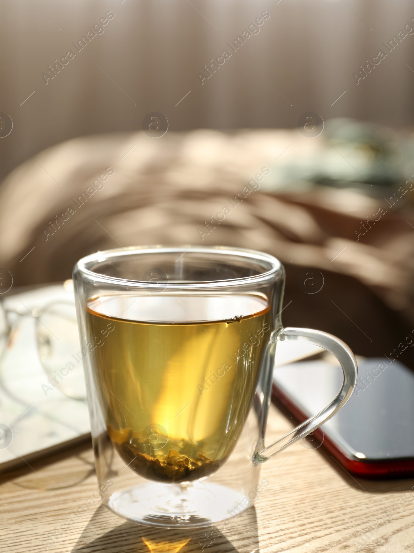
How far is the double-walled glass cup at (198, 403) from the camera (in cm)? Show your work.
Edges: (85, 381), (356, 381)
True span ≈ 11.2 cm
Span in pixels = 356 − 85 = 271 px
Focal length ≈ 1630 px
Distance from the camera = focal length × true span / span in pixels = 1630 × 11.2 / 271 = 67.4 cm
